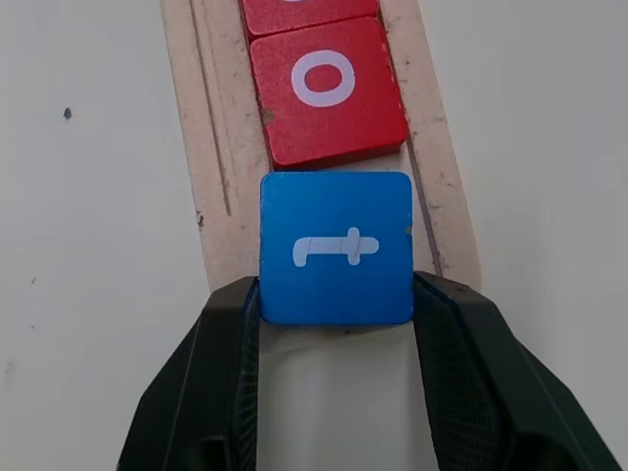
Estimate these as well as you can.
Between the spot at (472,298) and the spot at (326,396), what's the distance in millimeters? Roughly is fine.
48 mm

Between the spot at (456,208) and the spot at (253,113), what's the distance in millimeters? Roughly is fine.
56 mm

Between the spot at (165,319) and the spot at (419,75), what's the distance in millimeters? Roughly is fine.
89 mm

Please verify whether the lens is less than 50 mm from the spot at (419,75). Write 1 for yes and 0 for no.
0

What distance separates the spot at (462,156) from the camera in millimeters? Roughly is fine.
122 mm

